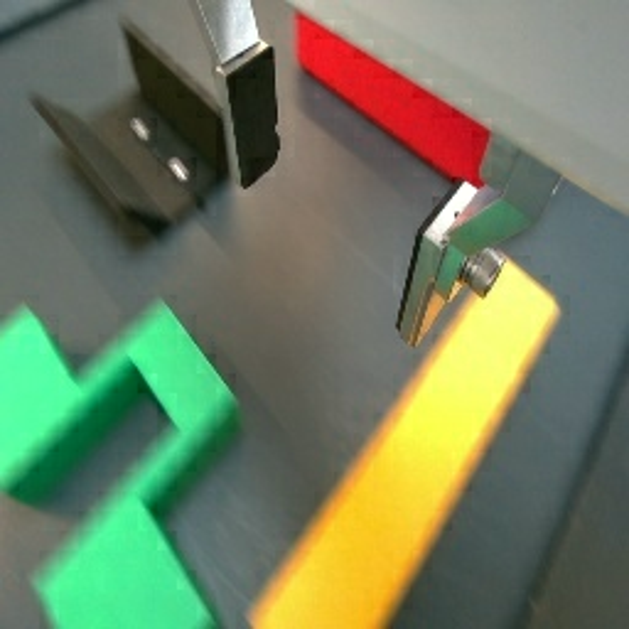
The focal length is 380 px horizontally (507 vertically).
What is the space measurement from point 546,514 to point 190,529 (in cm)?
19.0

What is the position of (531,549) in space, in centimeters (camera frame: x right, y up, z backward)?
(11.7, -9.2, -19.8)

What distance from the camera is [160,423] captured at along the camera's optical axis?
219 mm

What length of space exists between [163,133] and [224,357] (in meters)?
0.165

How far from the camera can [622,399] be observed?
0.726 ft

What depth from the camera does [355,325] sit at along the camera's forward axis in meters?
0.250

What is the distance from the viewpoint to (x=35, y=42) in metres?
0.367

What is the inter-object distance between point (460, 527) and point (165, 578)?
14.7 cm

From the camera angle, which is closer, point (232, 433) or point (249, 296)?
point (232, 433)

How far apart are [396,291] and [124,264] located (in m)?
0.189

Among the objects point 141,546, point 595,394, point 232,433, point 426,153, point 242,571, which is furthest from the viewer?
point 426,153

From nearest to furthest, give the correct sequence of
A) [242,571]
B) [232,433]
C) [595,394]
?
[242,571]
[232,433]
[595,394]

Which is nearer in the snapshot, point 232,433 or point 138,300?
point 232,433

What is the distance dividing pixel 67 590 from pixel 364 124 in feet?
1.027

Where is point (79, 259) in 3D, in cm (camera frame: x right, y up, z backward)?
(-15.8, 2.9, -26.5)

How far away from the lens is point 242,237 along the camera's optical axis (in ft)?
0.910

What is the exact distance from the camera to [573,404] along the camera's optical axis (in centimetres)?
23.2

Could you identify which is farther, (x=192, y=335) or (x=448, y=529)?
(x=192, y=335)

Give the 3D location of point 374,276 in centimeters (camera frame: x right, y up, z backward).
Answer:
(4.7, 2.0, -26.7)

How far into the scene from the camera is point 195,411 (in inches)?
7.53

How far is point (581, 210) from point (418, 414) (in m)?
0.219

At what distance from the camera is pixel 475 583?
191 mm

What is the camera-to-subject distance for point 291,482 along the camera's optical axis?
208 millimetres
